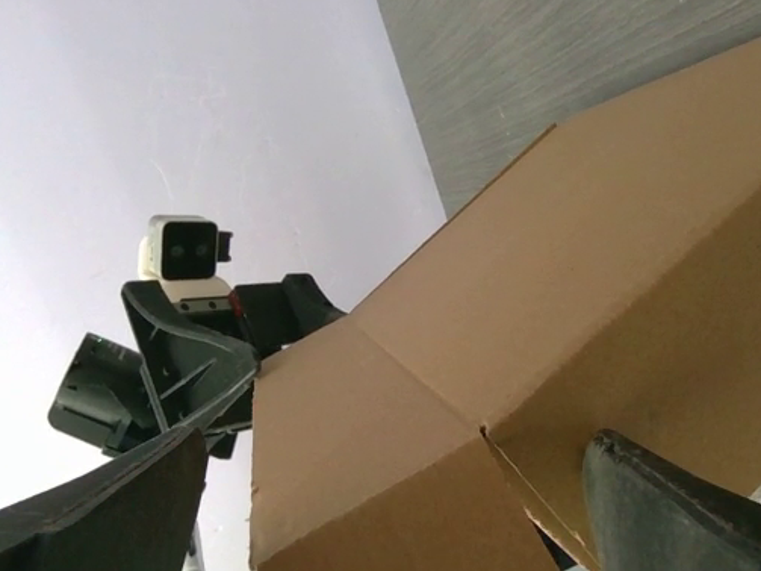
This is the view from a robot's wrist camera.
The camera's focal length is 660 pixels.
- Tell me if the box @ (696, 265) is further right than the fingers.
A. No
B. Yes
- B.
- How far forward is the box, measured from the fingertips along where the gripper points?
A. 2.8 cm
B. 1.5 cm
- A.
